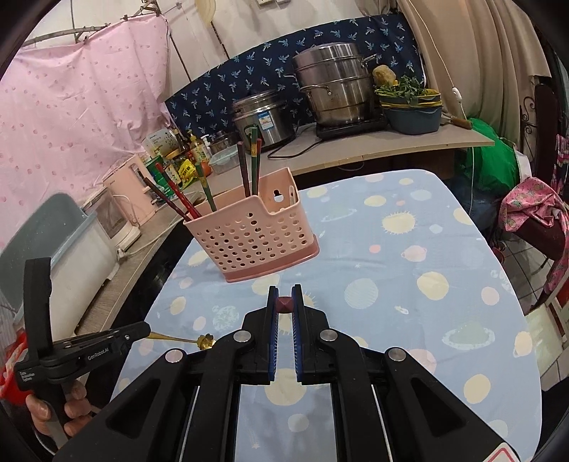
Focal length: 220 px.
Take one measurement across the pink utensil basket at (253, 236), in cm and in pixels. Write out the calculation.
Physical span ≈ 16.0 cm
Edges: (233, 188), (267, 273)
Apparent span = √((267 - 233)² + (273 - 188)²) = 92 px
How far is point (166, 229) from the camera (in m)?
0.554
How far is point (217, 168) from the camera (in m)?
0.879
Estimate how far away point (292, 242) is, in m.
0.360
